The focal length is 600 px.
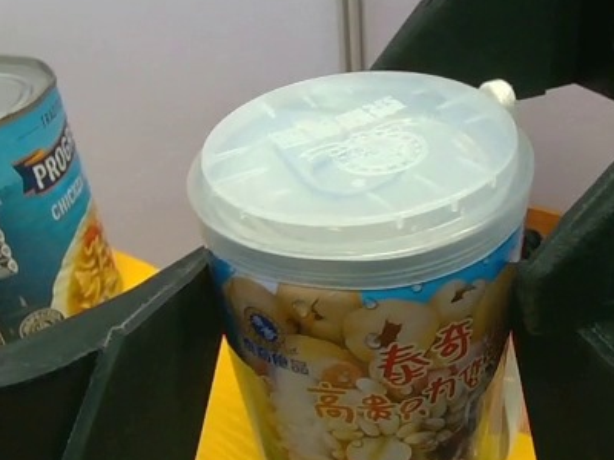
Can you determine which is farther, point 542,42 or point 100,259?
point 100,259

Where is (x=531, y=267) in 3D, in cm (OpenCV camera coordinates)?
(3.7, 0.6, 9.6)

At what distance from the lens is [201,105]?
679 millimetres

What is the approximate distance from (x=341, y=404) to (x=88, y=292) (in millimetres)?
196

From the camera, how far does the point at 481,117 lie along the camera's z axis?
0.11m

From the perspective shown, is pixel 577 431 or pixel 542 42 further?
pixel 542 42

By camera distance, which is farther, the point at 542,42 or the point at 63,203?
the point at 63,203

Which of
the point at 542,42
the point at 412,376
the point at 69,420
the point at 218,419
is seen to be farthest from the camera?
the point at 218,419

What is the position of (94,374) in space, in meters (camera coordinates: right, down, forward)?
(-0.028, 0.019, 0.084)

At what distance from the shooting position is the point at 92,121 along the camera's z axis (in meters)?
0.57

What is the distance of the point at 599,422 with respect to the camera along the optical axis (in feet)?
0.29

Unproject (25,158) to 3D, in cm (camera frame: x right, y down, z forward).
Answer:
(-10.3, -2.7, 23.1)

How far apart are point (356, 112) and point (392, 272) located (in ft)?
0.14

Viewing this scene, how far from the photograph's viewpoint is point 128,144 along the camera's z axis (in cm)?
61.5

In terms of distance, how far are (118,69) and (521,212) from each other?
1.795 feet

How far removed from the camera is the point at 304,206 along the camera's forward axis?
0.10m

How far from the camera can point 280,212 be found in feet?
0.32

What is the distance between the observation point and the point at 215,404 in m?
0.25

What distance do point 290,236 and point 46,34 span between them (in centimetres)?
50.0

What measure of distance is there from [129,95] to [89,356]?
1.820 ft

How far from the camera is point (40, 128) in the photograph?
0.772ft

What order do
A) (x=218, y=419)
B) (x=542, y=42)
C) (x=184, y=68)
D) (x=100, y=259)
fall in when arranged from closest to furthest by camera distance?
1. (x=542, y=42)
2. (x=218, y=419)
3. (x=100, y=259)
4. (x=184, y=68)

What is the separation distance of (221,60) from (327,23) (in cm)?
20.7
